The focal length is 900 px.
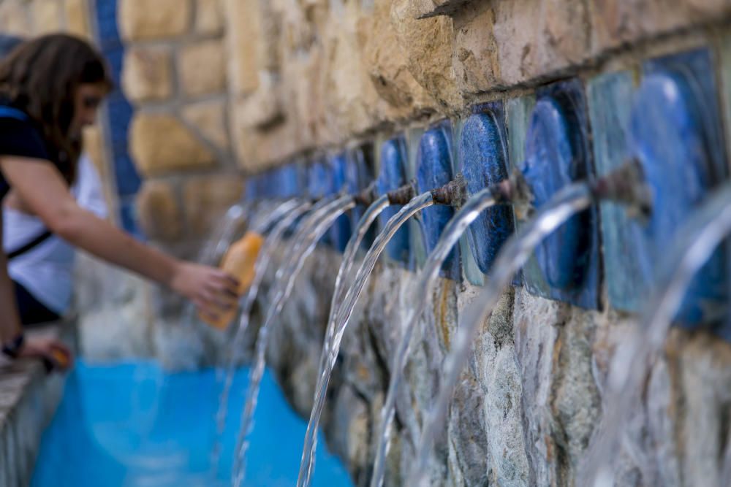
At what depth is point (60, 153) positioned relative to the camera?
106 inches

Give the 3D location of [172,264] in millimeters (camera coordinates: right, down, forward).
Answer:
(-478, 52, 2223)

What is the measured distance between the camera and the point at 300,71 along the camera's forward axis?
2.62 meters

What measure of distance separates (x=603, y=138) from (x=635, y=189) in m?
0.09

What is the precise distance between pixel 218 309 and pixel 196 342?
5.91 feet

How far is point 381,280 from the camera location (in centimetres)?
179

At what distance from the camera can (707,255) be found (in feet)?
2.10

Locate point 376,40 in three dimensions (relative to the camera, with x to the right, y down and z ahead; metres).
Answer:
(0.02, -0.35, 1.55)

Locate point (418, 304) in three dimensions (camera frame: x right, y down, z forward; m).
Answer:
(0.06, 0.07, 0.96)

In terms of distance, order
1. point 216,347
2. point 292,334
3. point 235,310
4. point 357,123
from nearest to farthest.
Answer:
point 357,123
point 235,310
point 292,334
point 216,347

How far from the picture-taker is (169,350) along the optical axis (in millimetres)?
3902

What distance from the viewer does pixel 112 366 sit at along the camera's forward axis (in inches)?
170

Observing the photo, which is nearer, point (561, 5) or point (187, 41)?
point (561, 5)

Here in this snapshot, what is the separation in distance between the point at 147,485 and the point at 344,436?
633 mm

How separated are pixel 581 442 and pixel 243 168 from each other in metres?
3.30

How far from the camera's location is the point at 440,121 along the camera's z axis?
52.8 inches

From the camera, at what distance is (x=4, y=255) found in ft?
8.50

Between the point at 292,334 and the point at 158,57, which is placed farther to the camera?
the point at 158,57

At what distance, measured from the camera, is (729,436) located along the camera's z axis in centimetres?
65

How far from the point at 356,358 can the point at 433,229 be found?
772 millimetres

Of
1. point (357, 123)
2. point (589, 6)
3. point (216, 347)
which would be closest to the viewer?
point (589, 6)

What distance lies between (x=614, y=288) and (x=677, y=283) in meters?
0.22

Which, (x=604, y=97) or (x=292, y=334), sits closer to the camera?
(x=604, y=97)
